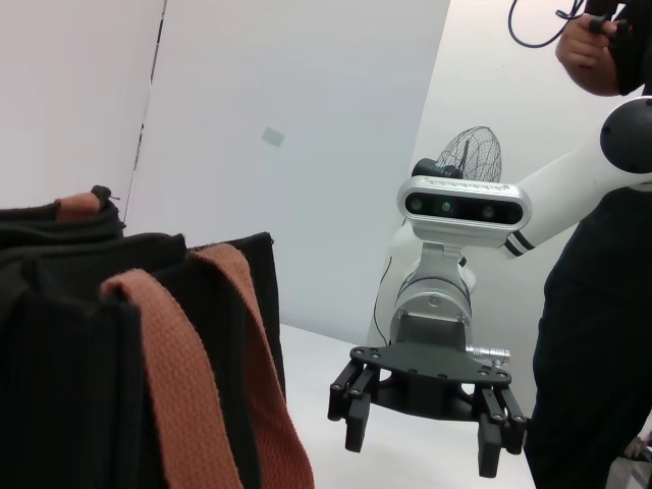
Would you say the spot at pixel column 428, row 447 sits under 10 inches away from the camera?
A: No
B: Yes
A

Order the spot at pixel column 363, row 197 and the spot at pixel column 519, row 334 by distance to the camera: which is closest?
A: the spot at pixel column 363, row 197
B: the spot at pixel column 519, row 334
A

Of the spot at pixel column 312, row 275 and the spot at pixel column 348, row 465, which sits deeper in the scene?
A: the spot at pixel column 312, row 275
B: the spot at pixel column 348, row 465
A

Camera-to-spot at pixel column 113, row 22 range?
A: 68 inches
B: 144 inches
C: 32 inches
C

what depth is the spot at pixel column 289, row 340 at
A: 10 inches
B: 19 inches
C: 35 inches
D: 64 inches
C

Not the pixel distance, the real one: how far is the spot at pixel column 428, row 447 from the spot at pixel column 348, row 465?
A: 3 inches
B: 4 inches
B

